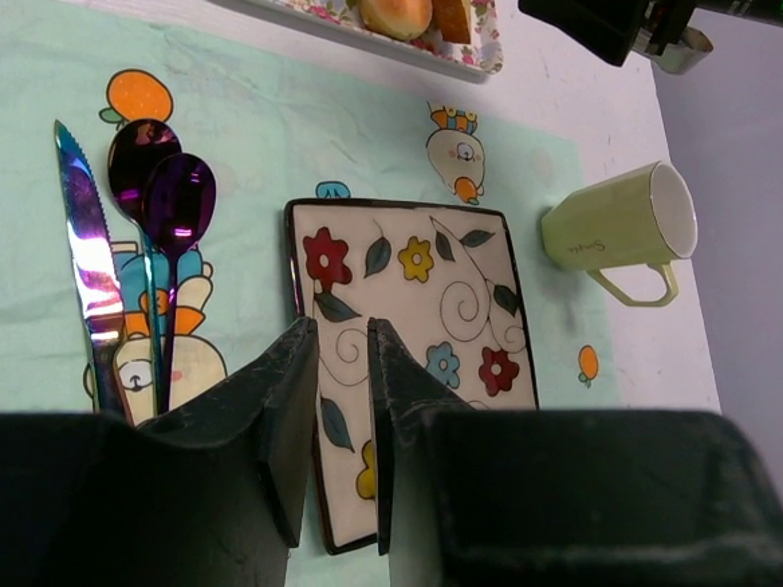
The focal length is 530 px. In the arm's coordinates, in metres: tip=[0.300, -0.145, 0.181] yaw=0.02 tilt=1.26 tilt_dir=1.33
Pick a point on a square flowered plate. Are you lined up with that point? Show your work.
Square flowered plate: at (412, 292)
Spot straight below the gripper: (160, 370)
Gap right in the picture: about 0.168 m
Gap up in the picture: about 0.065 m
Picture right, in the arm's axes = (cos(yaw), sin(yaw)) = (cos(0.02), sin(0.02)) = (1.000, 0.020)
Picture up, in the arm's axes = (-sin(yaw), cos(yaw)) = (-0.020, 1.000)
Move = gap right * picture right + gap up * picture up = 0.168 * (1.000, 0.020) + 0.065 * (-0.020, 1.000) = (0.167, 0.068) m
Target = tip + move = (0.300, -0.145) + (0.167, 0.068) = (0.467, -0.077) m
Length of the move = sqrt(0.167^2 + 0.068^2) = 0.180 m
Lined up (within 0.02 m)? 0.180 >= 0.02, so no
